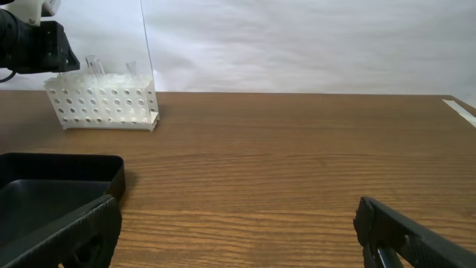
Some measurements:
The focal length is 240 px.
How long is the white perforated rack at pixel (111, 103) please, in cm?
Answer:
About 18.7 cm.
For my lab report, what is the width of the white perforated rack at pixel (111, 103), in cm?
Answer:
About 9.7 cm.
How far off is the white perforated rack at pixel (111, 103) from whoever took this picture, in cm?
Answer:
About 43.9 cm.
